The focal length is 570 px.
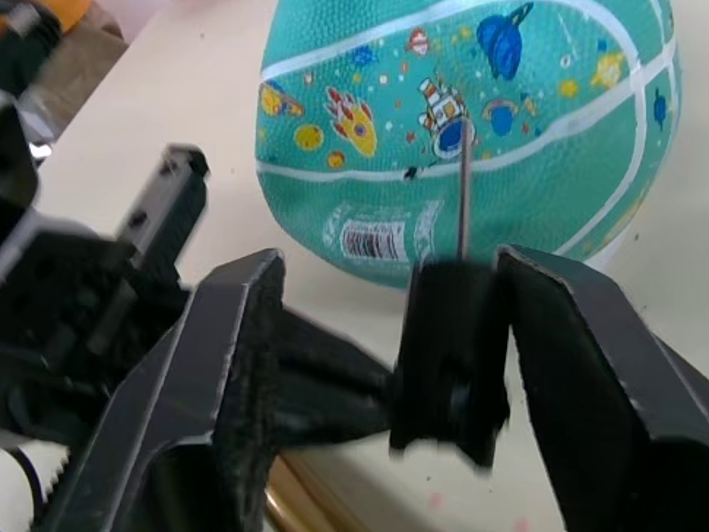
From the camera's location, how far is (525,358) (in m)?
0.091

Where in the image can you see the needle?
(464, 184)

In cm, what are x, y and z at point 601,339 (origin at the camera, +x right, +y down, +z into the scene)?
(2.9, 0.9, 6.8)

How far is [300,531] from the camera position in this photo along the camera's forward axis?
24.1 centimetres

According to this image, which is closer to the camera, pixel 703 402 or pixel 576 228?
pixel 703 402

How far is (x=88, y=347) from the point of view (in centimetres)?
13.7

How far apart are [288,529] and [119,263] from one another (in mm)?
151

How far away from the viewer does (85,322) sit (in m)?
0.141

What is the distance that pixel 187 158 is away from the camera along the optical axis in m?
0.187

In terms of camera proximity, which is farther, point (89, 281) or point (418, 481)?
point (418, 481)

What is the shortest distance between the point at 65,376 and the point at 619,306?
0.400ft

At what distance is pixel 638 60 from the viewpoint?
6.77 inches

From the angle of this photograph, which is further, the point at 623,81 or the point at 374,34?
the point at 374,34

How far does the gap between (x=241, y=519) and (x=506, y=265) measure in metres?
0.054

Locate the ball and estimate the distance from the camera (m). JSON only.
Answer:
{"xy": [480, 59], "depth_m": 0.186}

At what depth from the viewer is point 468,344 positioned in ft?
0.306

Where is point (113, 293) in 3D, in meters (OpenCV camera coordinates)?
(-0.063, 0.007, 0.146)

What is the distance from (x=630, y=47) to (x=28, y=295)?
184mm

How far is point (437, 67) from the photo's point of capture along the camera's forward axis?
22.4cm
